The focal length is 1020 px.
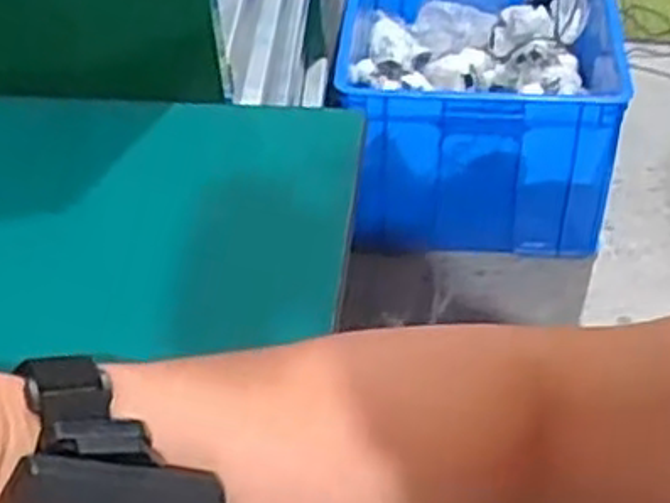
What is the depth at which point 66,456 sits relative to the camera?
32.6 cm

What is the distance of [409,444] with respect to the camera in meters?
0.378

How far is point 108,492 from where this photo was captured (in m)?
0.323

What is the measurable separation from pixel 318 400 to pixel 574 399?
0.313 feet

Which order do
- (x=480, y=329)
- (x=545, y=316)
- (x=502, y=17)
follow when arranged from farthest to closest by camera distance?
1. (x=502, y=17)
2. (x=545, y=316)
3. (x=480, y=329)

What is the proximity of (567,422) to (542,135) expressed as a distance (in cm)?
106.0

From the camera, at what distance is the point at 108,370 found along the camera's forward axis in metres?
0.370

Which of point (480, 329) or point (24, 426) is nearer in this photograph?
point (24, 426)

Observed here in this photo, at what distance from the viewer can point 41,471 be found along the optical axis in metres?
0.313

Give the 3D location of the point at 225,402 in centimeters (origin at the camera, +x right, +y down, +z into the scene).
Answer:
(-4.0, 5.5, 38.1)

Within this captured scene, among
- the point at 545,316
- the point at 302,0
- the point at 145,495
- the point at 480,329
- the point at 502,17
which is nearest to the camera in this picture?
the point at 145,495

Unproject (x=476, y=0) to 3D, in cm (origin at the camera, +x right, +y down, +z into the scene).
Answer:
(25.4, -45.0, 180.4)

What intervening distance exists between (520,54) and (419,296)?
43.2 centimetres

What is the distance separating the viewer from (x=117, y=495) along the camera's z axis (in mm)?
324

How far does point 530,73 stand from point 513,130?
23.3 cm

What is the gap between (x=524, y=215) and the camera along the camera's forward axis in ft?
4.980

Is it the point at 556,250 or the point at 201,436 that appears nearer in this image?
the point at 201,436

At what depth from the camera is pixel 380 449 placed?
0.375 m

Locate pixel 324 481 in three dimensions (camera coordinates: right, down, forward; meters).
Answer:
(-0.003, 0.083, 0.374)

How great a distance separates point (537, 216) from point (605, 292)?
153 mm

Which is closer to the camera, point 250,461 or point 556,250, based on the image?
point 250,461

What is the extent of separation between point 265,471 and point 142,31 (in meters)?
0.347

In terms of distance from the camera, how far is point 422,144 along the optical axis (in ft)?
4.739
